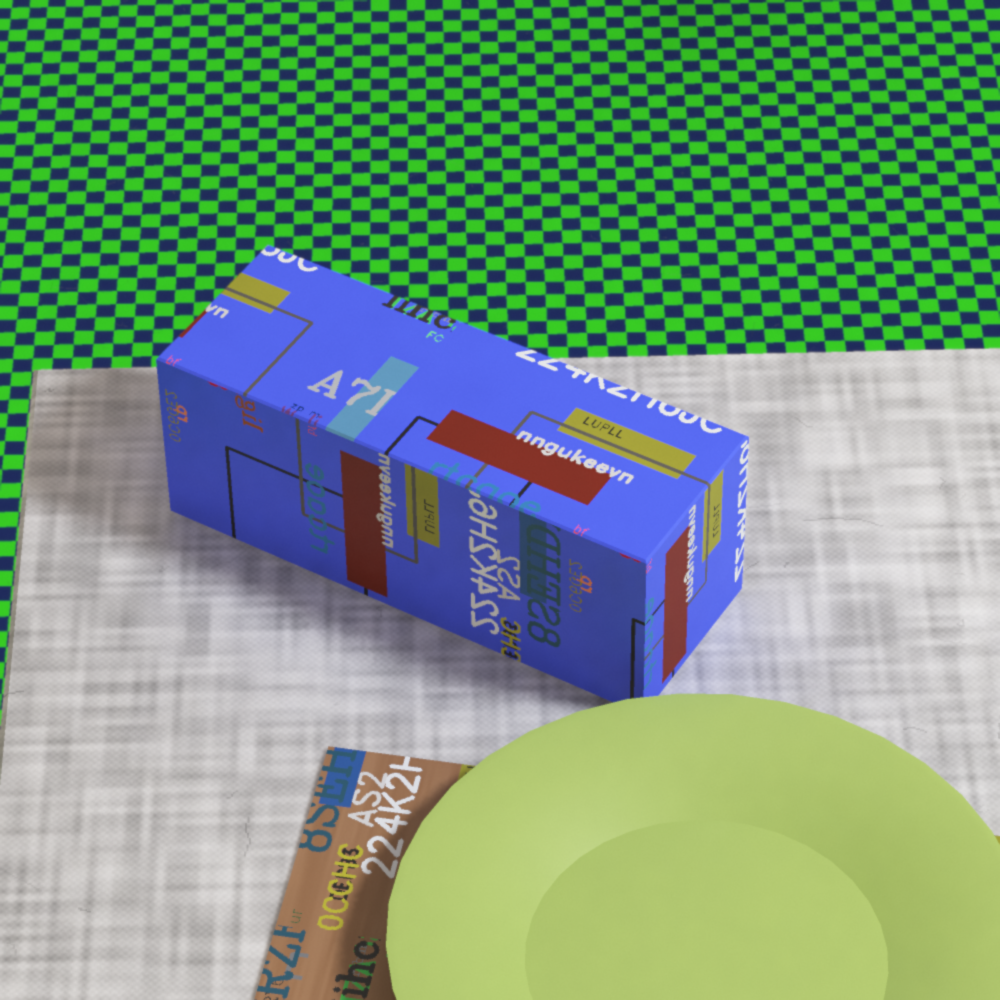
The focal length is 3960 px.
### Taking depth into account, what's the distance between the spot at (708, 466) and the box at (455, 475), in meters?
Looks like 0.08 meters.

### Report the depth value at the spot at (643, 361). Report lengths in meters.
The depth is 1.42 meters.

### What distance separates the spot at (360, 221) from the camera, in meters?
Roughly 2.89 meters.

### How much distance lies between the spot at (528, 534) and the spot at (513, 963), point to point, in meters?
About 0.14 meters.

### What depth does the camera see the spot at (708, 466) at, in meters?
Looks like 1.28 meters.

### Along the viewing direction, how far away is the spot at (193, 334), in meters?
1.33 meters.

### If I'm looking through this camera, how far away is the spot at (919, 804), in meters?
Somewhere near 1.25 meters.

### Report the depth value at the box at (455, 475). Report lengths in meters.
Its depth is about 1.28 meters.

